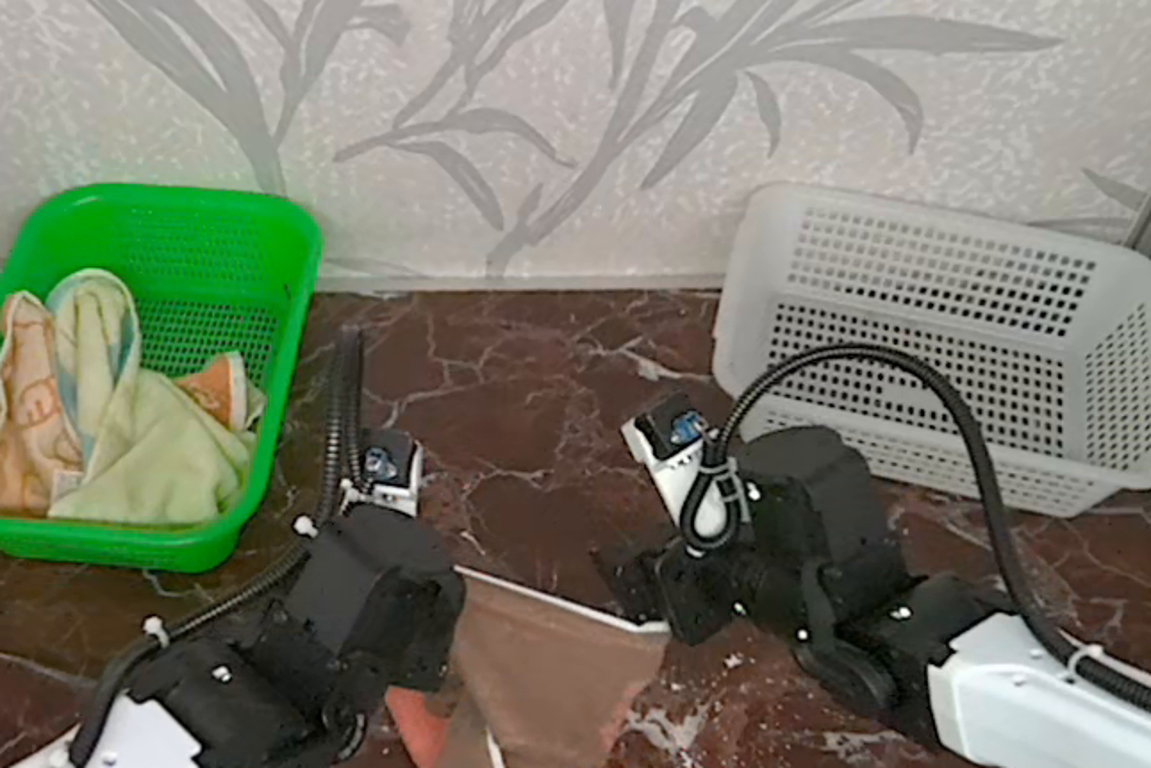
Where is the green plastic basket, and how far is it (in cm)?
(229, 272), 115.4 cm
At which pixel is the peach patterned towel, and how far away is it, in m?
(31, 454), 1.033 m
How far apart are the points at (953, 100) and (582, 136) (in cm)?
32.0
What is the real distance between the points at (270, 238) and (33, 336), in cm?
23.6
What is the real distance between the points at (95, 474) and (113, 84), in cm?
33.5
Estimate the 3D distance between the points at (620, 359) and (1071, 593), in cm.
41.6
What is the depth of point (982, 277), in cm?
117.5
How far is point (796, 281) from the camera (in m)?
1.223
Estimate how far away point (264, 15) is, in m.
1.065
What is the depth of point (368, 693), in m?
0.649
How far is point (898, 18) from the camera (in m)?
1.071
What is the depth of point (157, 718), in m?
0.567
